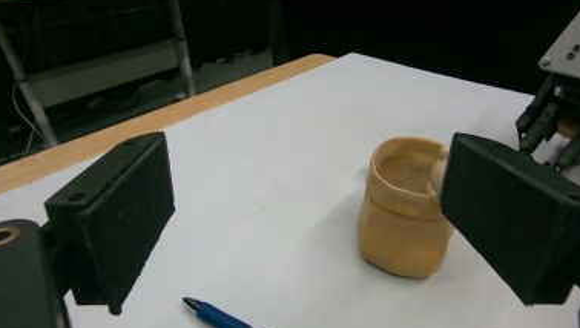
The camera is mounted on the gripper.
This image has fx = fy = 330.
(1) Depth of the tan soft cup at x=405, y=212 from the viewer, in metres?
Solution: 0.222 m
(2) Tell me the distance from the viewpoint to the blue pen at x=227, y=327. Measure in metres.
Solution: 0.214 m
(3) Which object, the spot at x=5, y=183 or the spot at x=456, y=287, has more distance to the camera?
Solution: The spot at x=5, y=183
